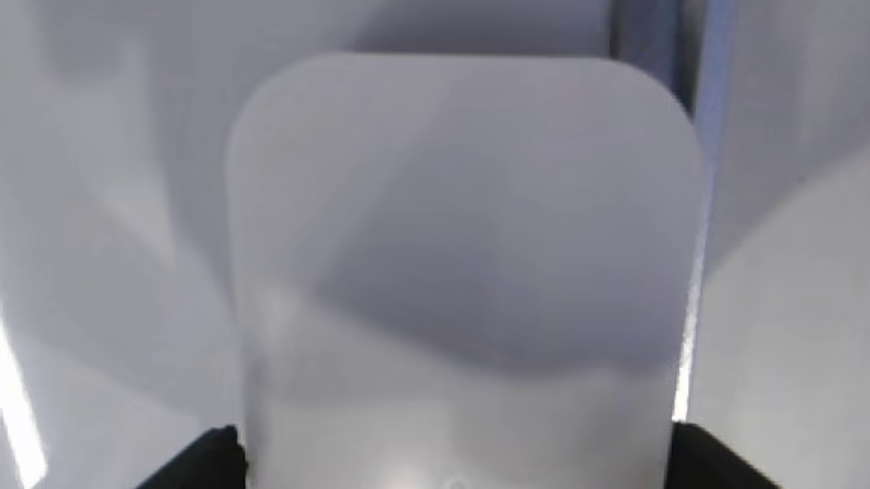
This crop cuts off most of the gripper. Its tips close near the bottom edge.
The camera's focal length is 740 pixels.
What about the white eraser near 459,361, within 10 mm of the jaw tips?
Nope.

